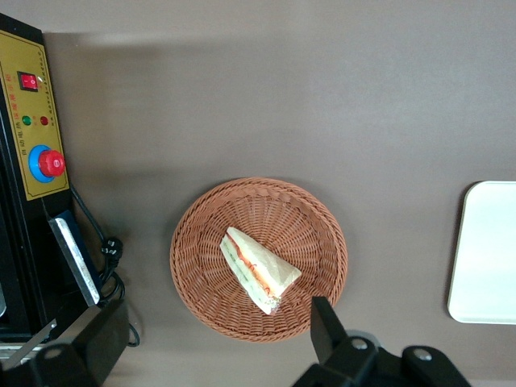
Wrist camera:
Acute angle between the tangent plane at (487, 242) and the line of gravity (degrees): 89 degrees
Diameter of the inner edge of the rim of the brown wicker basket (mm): 271 mm
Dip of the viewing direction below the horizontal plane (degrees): 78 degrees
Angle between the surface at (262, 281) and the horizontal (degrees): 46 degrees
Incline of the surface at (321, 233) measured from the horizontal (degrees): 60 degrees
